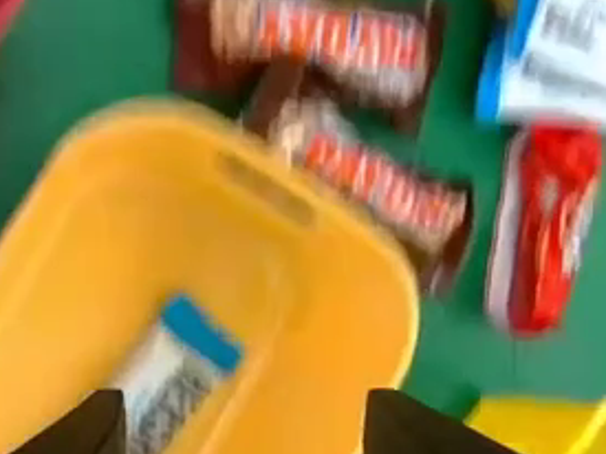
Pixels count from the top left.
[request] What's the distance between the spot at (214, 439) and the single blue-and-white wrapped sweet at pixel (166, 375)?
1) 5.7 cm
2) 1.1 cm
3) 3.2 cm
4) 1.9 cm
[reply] 3
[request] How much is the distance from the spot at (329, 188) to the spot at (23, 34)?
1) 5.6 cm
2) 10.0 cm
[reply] 2
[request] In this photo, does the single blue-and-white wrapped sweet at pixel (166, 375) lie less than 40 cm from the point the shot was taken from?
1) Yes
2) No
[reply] 1
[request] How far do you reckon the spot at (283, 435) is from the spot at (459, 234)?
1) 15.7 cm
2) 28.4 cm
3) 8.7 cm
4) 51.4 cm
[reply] 3
